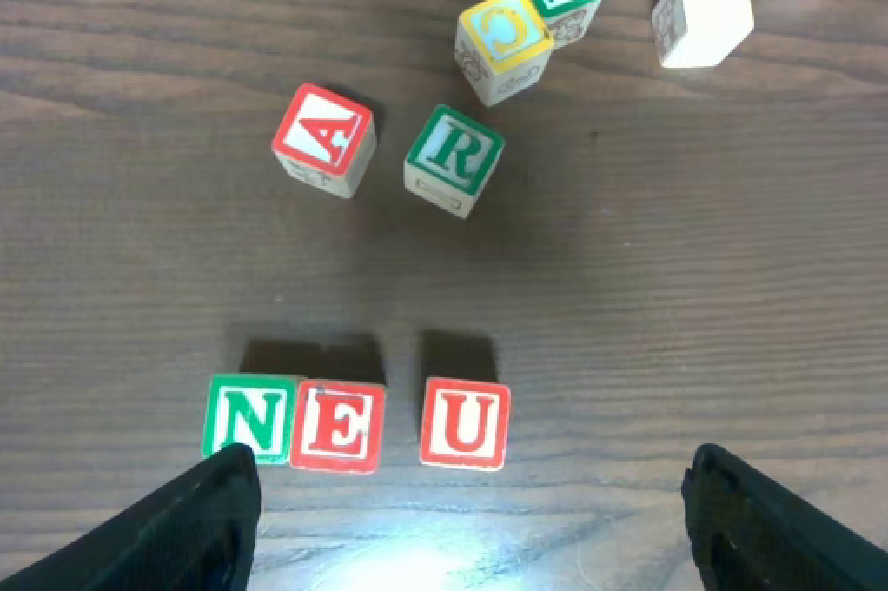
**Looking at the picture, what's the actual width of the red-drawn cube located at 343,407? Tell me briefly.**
To grasp the red-drawn cube located at 343,407, the gripper must open about 3.0 centimeters.

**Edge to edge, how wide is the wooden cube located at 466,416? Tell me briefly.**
The width of the wooden cube located at 466,416 is 3.1 centimeters.

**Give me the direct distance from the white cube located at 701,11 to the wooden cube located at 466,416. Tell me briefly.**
The white cube located at 701,11 and the wooden cube located at 466,416 are 19.1 centimeters apart.

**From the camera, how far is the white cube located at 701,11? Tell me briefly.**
The camera sees the white cube located at 701,11 at a depth of 23.3 centimeters.

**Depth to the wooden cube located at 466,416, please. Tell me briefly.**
Measured from the camera, the wooden cube located at 466,416 is 20.2 centimeters away.

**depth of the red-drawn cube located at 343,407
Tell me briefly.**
From the lens, the red-drawn cube located at 343,407 is about 19.9 centimeters away.

